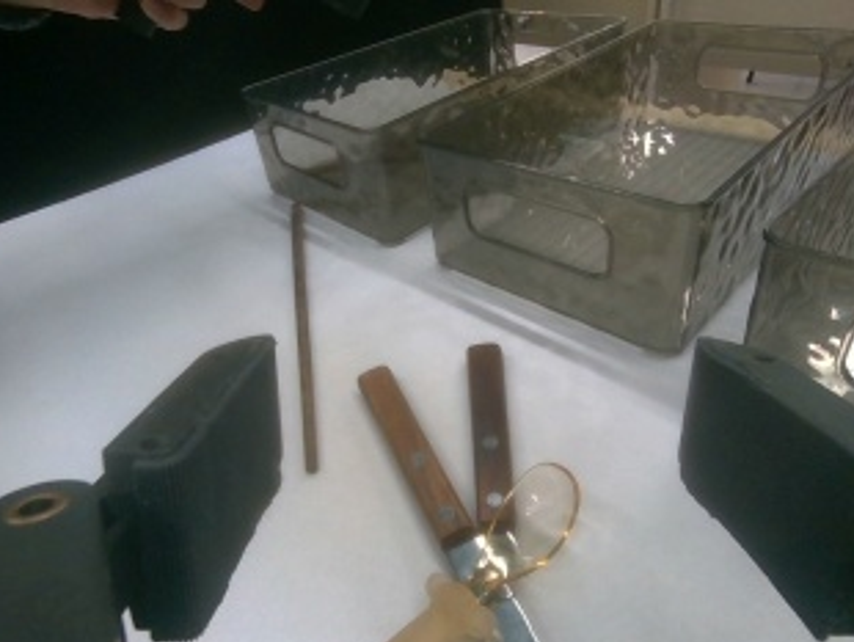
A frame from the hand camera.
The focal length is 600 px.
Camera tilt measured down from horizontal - 37°
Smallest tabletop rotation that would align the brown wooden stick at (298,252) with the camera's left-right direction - 79°
